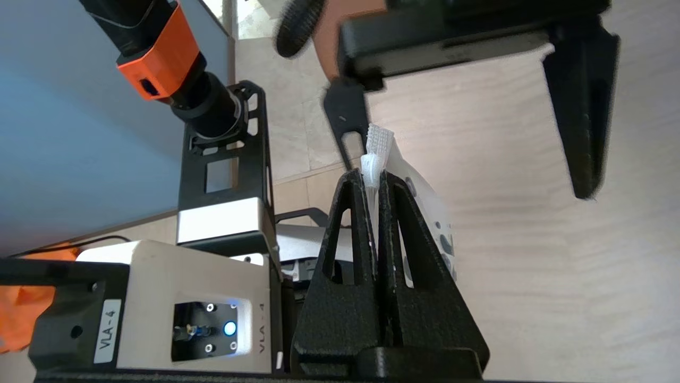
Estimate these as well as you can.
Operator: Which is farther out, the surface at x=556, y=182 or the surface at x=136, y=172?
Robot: the surface at x=136, y=172
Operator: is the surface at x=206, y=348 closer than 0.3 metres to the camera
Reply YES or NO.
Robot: NO
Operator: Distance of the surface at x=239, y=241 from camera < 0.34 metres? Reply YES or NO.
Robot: NO
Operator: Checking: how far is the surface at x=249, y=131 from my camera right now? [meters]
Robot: about 0.594 metres
